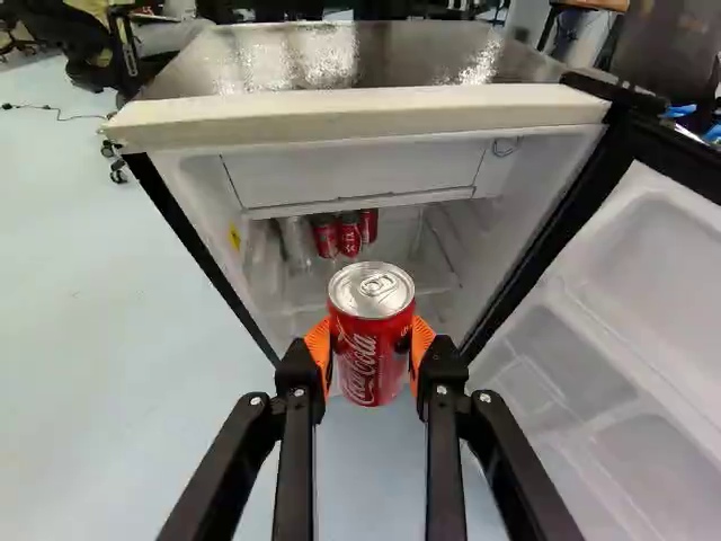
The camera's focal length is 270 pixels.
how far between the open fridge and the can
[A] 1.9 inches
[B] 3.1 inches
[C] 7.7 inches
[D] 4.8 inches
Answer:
[C]
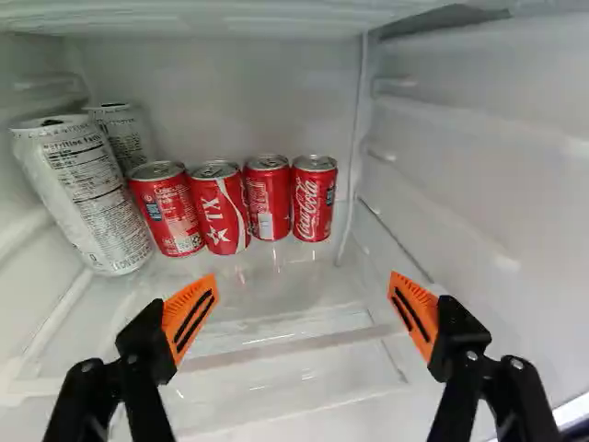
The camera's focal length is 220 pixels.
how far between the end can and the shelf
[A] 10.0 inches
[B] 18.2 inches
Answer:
[A]
